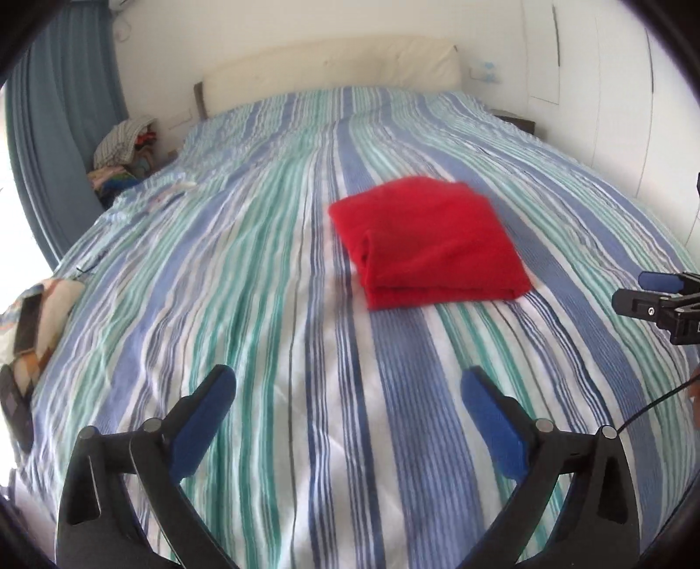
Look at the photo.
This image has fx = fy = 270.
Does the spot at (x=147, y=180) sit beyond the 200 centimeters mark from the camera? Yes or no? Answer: No.
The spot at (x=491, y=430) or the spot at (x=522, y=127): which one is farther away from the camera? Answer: The spot at (x=522, y=127).
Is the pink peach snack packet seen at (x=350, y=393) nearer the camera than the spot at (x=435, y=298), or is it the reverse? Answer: I can't find the pink peach snack packet in this picture.
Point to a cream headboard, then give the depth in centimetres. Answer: (x=332, y=65), 114.8 centimeters
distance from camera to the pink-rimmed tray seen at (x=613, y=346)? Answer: The camera can't see the pink-rimmed tray from here.
